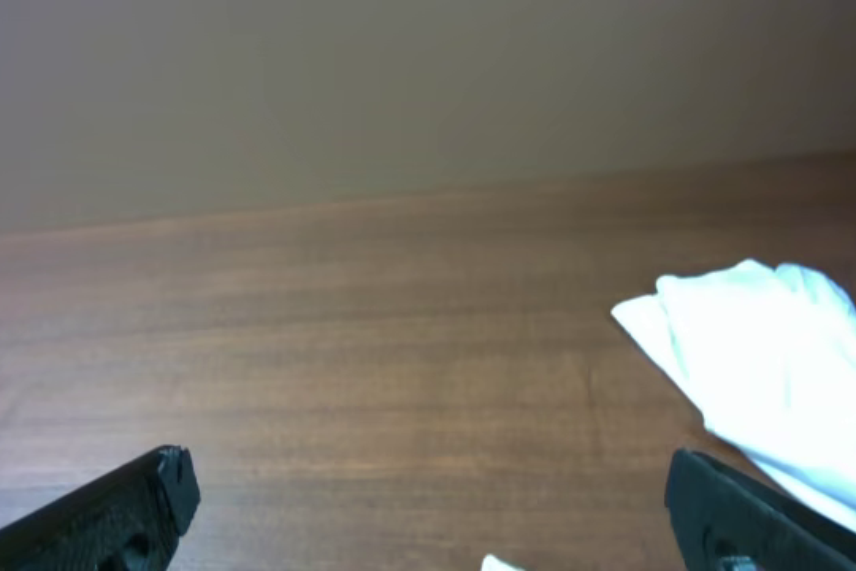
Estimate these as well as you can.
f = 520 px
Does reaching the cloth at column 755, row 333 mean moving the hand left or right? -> right
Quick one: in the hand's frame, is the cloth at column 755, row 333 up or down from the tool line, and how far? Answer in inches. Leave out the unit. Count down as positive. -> 4.3
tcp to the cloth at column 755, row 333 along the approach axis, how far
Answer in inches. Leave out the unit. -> 9.5
